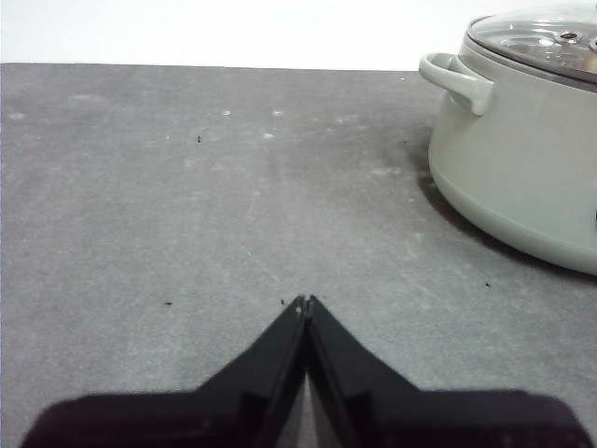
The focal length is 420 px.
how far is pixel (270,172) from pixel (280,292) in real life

approximately 166 millimeters

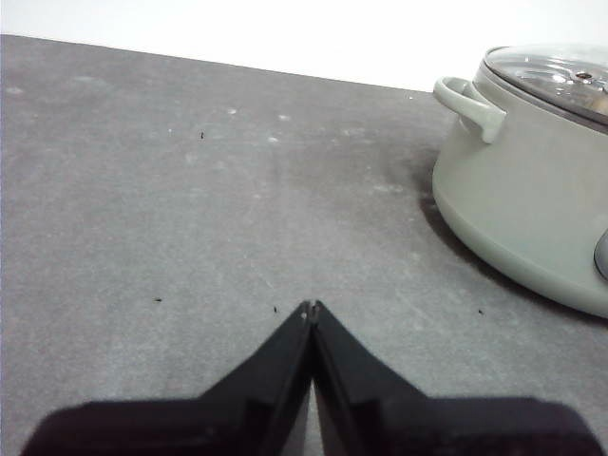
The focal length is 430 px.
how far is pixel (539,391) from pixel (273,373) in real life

approximately 233 millimeters

